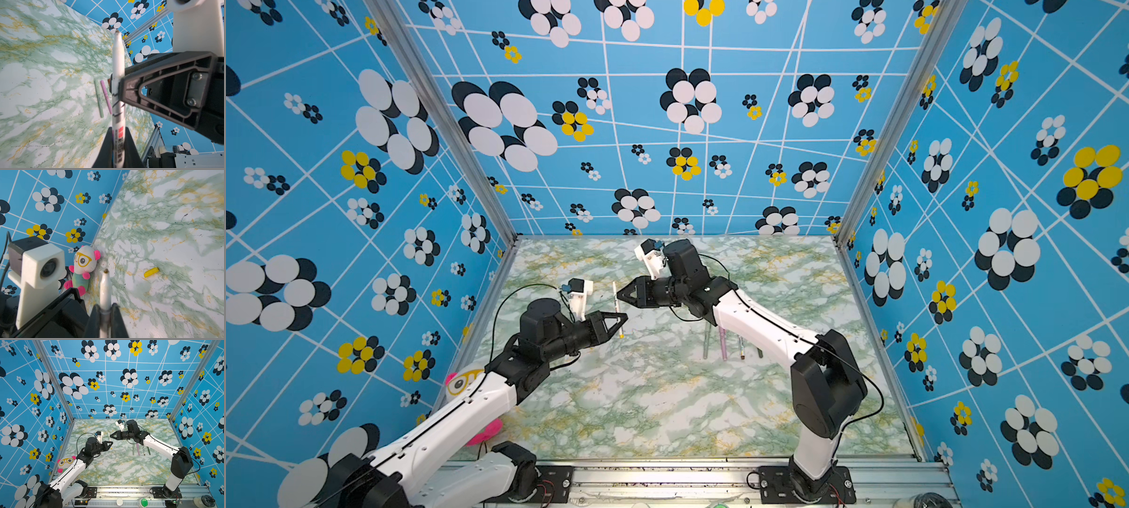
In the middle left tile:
Distance the end effector must still advance to come level with the yellow cap at [151, 272]? (in cm) Roughly is fine. Answer in JSON.
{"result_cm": 18}

Should the TCP slide left or right to align with the yellow cap at [151, 272]? Answer in JSON.
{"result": "right"}

